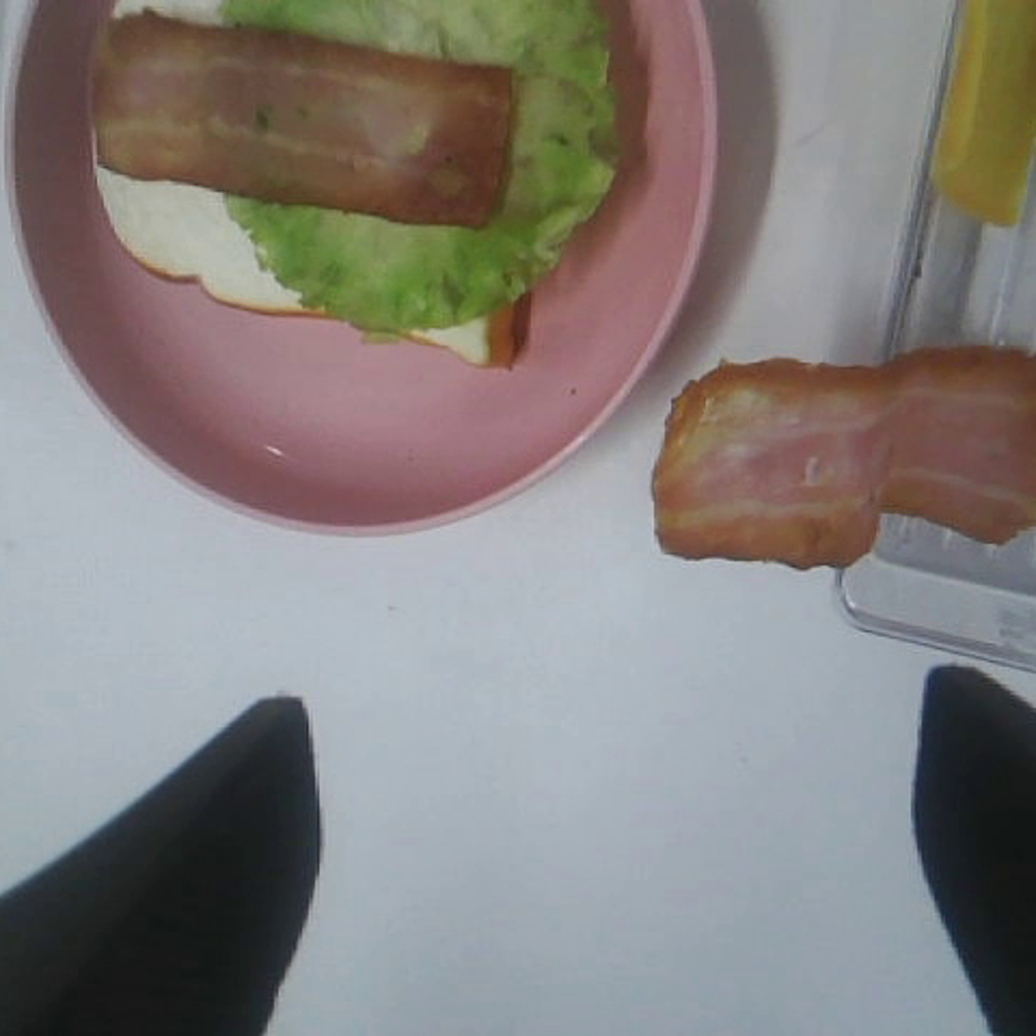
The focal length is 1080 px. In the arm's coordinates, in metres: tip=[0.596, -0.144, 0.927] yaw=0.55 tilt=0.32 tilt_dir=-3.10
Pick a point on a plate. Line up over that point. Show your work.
Plate: at (309, 426)
Going straight down, the gripper lands at: (725, 531)
Gap right in the picture ≈ -0.135 m
Gap up in the picture ≈ 0.003 m
Picture right, in the arm's axes = (cos(yaw), sin(yaw)) = (cos(0.55), sin(0.55)) = (0.853, 0.523)
Picture up, in the arm's axes = (-sin(yaw), cos(yaw)) = (-0.523, 0.853)
Move = gap right × picture right + gap up × picture up = -0.135 × (0.853, 0.523) + 0.003 × (-0.523, 0.853) = (-0.117, -0.068) m
Target = tip + move = (0.596, -0.144) + (-0.117, -0.068) = (0.479, -0.212) m
Distance to move = √((-0.117)² + (-0.068)²) = 0.135 m
Already lined up (within 0.02 m)? 0.135 ≥ 0.02, so no
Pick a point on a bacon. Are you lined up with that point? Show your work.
Bacon: at (273, 117)
Going straight down, the gripper lands at: (725, 531)
Gap right in the picture ≈ -0.129 m
Gap up in the picture ≈ 0.088 m
Picture right, in the arm's axes = (cos(yaw), sin(yaw)) = (cos(0.55), sin(0.55)) = (0.853, 0.523)
Picture up, in the arm's axes = (-sin(yaw), cos(yaw)) = (-0.523, 0.853)
Move = gap right × picture right + gap up × picture up = -0.129 × (0.853, 0.523) + 0.088 × (-0.523, 0.853) = (-0.156, 0.008) m
Target = tip + move = (0.596, -0.144) + (-0.156, 0.008) = (0.440, -0.136) m
Distance to move = √((-0.156)² + 0.008²) = 0.156 m
Lined up (within 0.02 m)? 0.156 ≥ 0.02, so no
